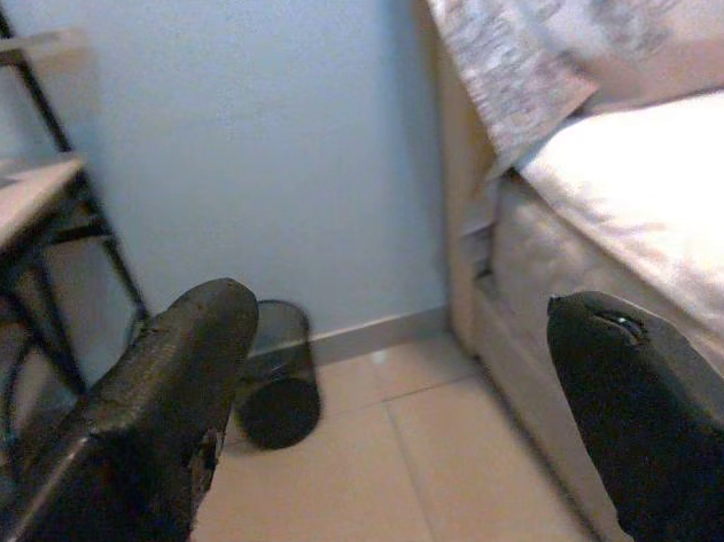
The point at <495, 295> is how far from the camera? [m] No need to be exact. Leave out the unit.

1.01

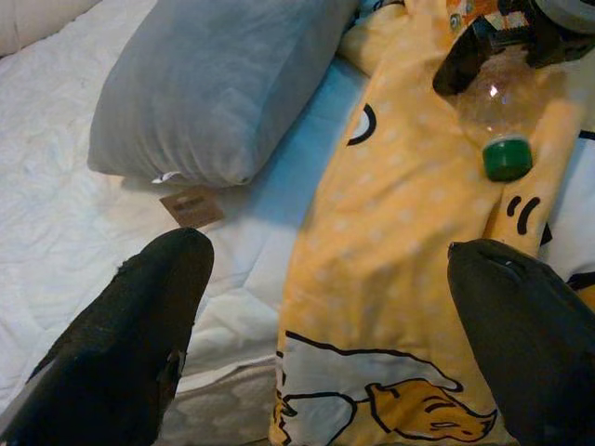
The point at <413, 406> is how far from the camera? [m] No need to be exact. Leave out the unit.

0.42

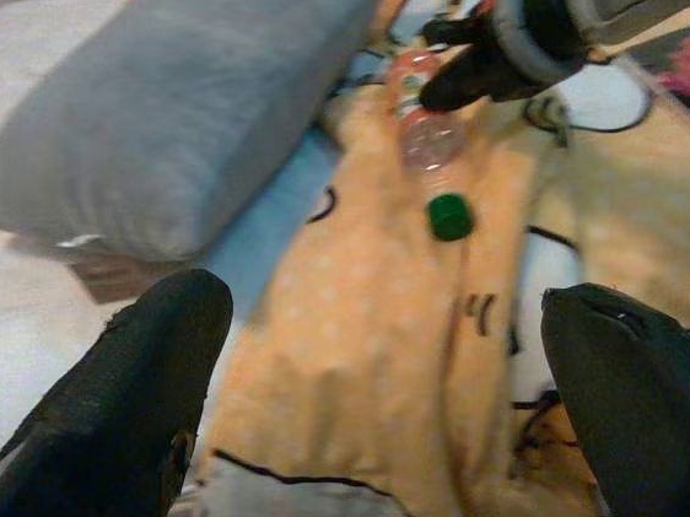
The point at <312, 483> is how far from the camera? [m] No need to be exact. Leave out the unit.

0.35

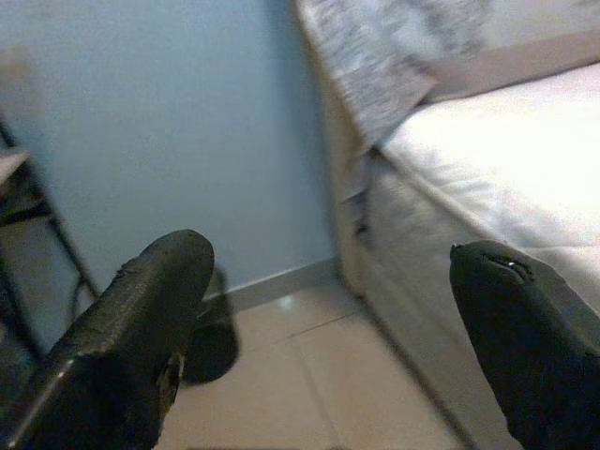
The point at <537, 363> is how far from the camera? [m] No need to be exact. Leave out the unit.

0.07

